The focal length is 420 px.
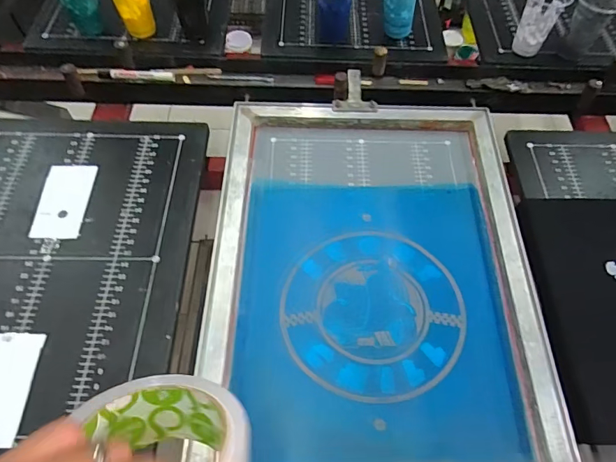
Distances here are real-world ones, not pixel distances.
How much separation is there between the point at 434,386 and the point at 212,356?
296mm

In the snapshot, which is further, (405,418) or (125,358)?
(125,358)

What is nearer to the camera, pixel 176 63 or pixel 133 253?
pixel 133 253

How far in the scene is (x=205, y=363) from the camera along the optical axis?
53.3 cm

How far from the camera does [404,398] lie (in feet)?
1.715

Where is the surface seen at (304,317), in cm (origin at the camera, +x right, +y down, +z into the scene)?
(-0.4, 12.5, 59.7)

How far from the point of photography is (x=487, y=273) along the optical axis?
63.2cm

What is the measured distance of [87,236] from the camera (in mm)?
678

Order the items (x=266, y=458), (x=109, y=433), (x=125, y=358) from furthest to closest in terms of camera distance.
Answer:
1. (x=125, y=358)
2. (x=266, y=458)
3. (x=109, y=433)

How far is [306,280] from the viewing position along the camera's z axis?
0.629 m

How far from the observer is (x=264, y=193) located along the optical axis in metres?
0.725

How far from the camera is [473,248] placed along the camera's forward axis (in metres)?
0.658

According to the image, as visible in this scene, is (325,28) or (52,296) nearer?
(52,296)

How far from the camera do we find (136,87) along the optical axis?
849 millimetres

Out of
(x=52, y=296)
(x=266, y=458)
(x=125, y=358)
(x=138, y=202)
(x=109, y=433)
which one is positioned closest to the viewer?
(x=109, y=433)

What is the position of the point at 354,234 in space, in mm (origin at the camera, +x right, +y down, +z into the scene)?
(76, 8, 678)

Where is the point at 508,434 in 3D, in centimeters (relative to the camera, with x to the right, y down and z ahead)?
(25.5, 25.9, 49.9)

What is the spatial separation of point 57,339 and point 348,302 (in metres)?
0.406

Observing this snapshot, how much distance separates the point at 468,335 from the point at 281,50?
0.714 m

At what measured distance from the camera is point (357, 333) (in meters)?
0.583

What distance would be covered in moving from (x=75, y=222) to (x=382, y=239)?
490 mm

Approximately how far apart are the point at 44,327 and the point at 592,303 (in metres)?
0.821

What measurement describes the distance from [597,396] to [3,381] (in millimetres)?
838
